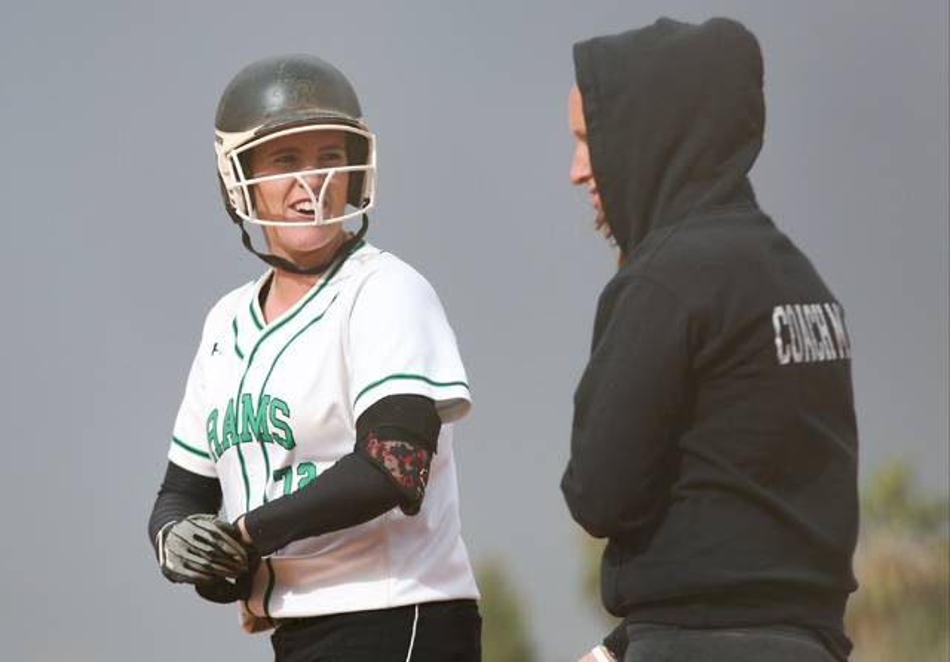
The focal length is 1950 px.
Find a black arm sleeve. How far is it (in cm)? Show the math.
Position in the image: (348, 481)
Edge pixels: (259, 551), (435, 410)
Size in pixels = sqrt((435 - 259)^2 + (551 - 410)^2) = 226 px
Physical size: about 34.1 cm
Distance = focal length * physical size / size in pixels = 1950 * 34.1 / 226 = 294.2 cm
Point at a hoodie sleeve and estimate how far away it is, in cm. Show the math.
Position in the image: (627, 411)
Edge pixels: (609, 536), (647, 281)
Size in pixels = sqrt((647 - 609)^2 + (536 - 281)^2) = 258 px
Physical size: about 33.2 cm
Distance = focal length * physical size / size in pixels = 1950 * 33.2 / 258 = 250.9 cm
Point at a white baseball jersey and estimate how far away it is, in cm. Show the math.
Position in the image: (312, 425)
Edge pixels: (315, 285), (356, 609)
Size in pixels = sqrt((356 - 315)^2 + (609 - 285)^2) = 327 px
Physical size: about 51.4 cm
Distance = focal length * physical size / size in pixels = 1950 * 51.4 / 327 = 306.5 cm
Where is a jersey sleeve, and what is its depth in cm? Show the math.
Position in the image: (404, 343)
Edge pixels: (371, 270), (444, 423)
Size in pixels = sqrt((444 - 371)^2 + (423 - 270)^2) = 170 px
Physical size: about 26.4 cm
Distance = focal length * physical size / size in pixels = 1950 * 26.4 / 170 = 302.8 cm
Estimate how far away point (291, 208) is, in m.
3.245
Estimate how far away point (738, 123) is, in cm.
261.8
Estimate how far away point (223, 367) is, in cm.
325.1
